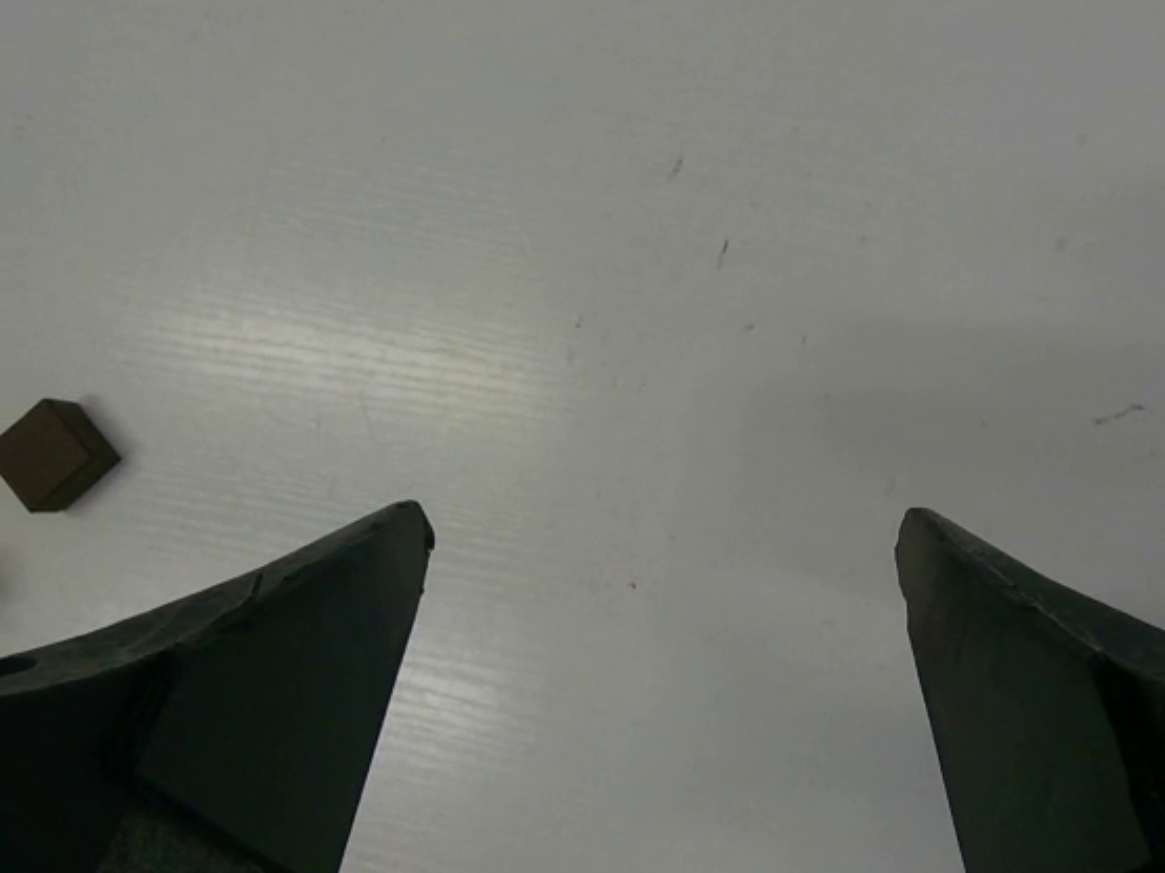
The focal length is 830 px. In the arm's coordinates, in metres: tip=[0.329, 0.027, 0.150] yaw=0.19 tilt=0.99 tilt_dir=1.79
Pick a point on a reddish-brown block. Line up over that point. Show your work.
Reddish-brown block: at (57, 456)
Going straight down, the gripper lands at: (698, 521)
Error right in the picture: about -0.223 m
Error up in the picture: about 0.021 m
Picture right, in the arm's axes = (cos(yaw), sin(yaw)) = (cos(0.19), sin(0.19)) = (0.982, 0.189)
Picture up, in the arm's axes = (-sin(yaw), cos(yaw)) = (-0.189, 0.982)
Move = error right * picture right + error up * picture up = -0.223 * (0.982, 0.189) + 0.021 * (-0.189, 0.982) = (-0.223, -0.022) m
Target = tip + move = (0.329, 0.027) + (-0.223, -0.022) = (0.106, 0.005) m
Distance to move = sqrt((-0.223)^2 + (-0.022)^2) = 0.224 m
Lined up to begin with (within 0.02 m)? 0.224 >= 0.02, so no
